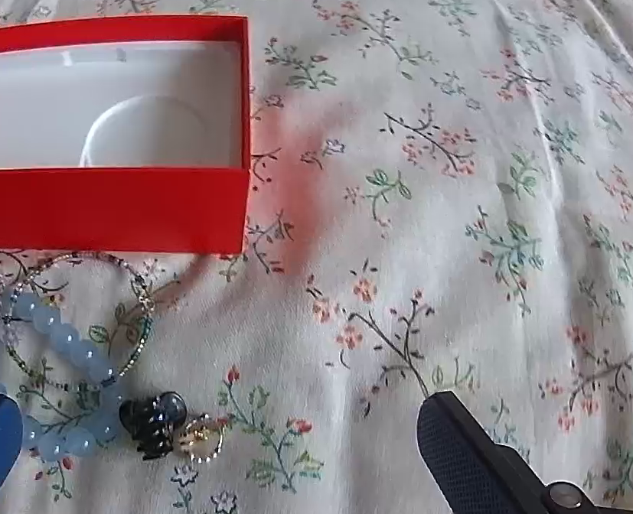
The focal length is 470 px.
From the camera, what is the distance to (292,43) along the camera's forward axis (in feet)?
0.880

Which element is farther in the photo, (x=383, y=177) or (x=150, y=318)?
(x=383, y=177)

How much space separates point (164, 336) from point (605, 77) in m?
0.371

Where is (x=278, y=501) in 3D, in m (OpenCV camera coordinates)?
(-0.011, 0.089, 0.156)

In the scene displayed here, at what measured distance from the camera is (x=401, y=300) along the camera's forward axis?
20.1cm

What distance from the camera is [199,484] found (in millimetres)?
156

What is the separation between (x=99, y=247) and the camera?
18.5cm

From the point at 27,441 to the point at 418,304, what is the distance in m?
0.172

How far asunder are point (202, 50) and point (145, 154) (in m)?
0.061

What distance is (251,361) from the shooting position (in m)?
0.179

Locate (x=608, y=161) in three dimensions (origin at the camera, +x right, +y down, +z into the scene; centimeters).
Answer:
(19.9, -6.2, 26.7)

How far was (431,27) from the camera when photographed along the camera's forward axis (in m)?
0.294

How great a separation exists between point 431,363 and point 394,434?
0.034 meters

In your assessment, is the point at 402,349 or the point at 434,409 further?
the point at 402,349

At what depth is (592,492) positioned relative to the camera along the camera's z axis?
174 millimetres

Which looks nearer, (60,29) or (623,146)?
(60,29)

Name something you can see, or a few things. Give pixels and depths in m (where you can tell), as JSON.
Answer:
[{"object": "small ring", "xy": [201, 437]}, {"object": "open red box", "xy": [56, 203], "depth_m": 0.155}, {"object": "blue bead bracelet", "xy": [62, 349]}]

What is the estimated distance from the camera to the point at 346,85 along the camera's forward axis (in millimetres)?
255
